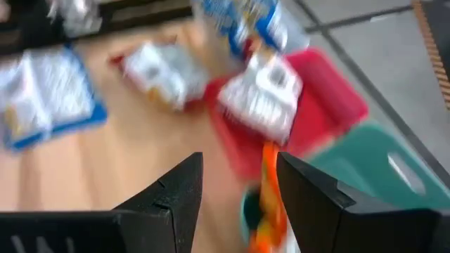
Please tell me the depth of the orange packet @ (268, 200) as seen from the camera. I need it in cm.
21.4
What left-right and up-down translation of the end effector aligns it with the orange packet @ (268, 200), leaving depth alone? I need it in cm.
3.0 right; 8.4 down
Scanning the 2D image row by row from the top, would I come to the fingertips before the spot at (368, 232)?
yes
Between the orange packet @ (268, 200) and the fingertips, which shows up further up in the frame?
the fingertips
